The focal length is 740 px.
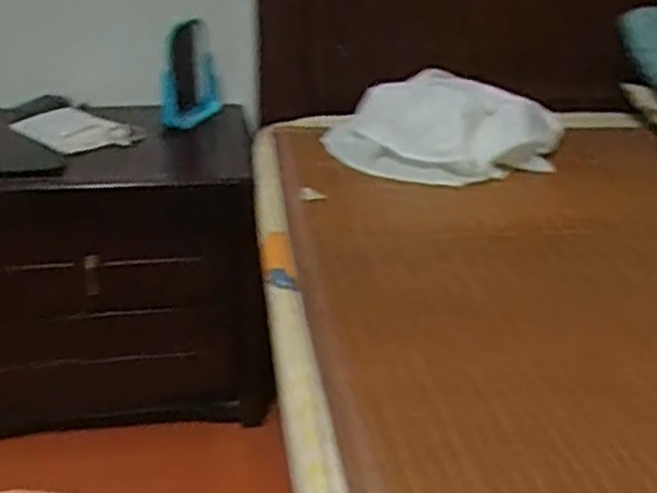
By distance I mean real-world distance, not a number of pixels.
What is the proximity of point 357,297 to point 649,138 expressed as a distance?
0.685 meters

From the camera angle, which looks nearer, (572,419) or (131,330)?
(572,419)

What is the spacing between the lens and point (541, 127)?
119.2 cm

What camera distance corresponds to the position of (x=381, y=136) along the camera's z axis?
1138 mm

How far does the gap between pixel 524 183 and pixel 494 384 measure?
515mm

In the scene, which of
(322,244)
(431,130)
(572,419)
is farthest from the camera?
(431,130)

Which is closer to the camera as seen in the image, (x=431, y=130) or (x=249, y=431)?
(x=431, y=130)

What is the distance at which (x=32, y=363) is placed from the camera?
1209 millimetres

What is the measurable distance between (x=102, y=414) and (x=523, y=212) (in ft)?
2.552

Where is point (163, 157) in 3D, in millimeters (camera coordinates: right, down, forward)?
(-286, -155, 1277)

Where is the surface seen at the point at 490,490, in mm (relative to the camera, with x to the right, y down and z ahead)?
(121, 183, 557)

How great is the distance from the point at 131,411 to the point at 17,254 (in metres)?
0.349

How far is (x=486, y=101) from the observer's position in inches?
45.64

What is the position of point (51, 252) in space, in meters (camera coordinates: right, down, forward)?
(-0.420, 0.009, 1.113)

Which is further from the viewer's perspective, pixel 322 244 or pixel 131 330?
pixel 131 330

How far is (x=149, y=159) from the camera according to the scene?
1.263 meters

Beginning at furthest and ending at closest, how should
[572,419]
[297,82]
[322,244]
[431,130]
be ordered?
[297,82] > [431,130] > [322,244] > [572,419]

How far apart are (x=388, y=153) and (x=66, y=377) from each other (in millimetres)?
648

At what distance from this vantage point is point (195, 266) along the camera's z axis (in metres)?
1.224

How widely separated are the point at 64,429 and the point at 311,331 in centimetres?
70.7

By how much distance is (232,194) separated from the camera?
3.924 ft

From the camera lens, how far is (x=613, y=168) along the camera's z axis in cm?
115.4

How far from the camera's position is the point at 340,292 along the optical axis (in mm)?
837
